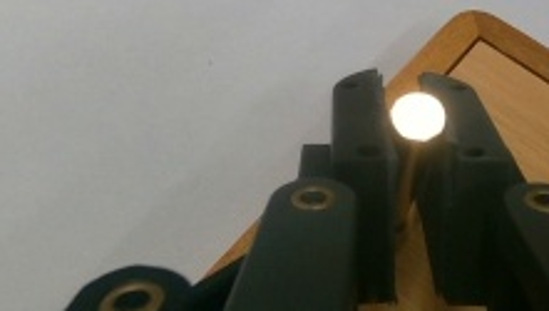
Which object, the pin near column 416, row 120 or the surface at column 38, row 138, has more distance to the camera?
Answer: The surface at column 38, row 138.
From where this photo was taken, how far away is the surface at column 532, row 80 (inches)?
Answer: About 4.7 in.
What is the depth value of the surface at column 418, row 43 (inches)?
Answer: About 6.0 in.
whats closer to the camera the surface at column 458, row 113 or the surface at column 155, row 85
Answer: The surface at column 458, row 113.
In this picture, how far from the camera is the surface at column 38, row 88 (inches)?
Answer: About 5.9 in.
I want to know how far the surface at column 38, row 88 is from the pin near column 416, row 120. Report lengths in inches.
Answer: About 4.1 in.
